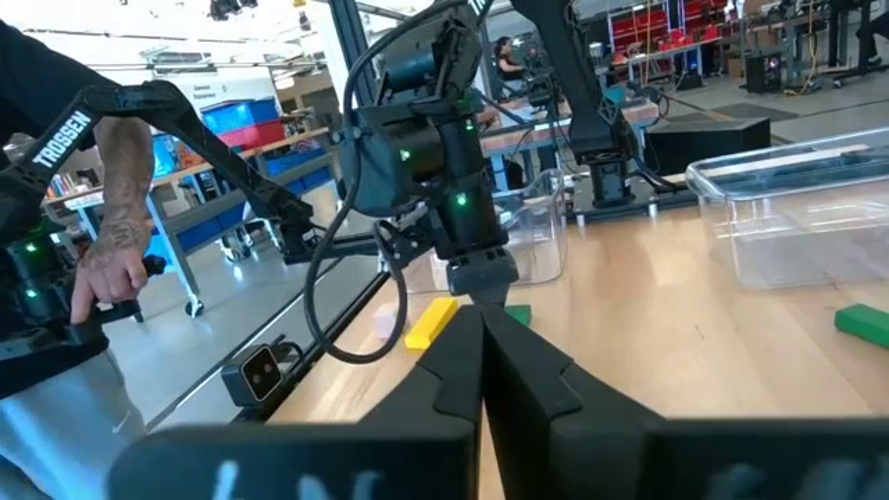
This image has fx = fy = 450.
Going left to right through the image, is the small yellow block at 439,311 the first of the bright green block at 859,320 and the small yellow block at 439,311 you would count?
yes
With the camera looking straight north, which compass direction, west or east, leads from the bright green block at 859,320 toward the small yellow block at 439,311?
west
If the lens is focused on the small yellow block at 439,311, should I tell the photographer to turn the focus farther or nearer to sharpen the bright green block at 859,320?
nearer
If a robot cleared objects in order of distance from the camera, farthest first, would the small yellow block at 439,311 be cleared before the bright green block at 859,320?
yes
